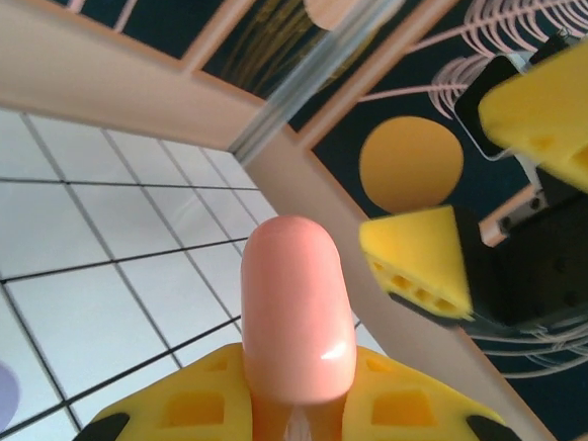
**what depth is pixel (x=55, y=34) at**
About 41.1cm from the camera.

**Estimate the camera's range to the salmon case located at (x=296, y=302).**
Maybe 6.9cm.

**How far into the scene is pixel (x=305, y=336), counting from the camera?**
Around 6.6cm.

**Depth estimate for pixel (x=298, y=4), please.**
I'd say 61.2cm.

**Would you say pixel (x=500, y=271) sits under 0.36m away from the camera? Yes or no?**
Yes

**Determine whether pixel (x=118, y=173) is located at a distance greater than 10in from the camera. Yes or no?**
Yes

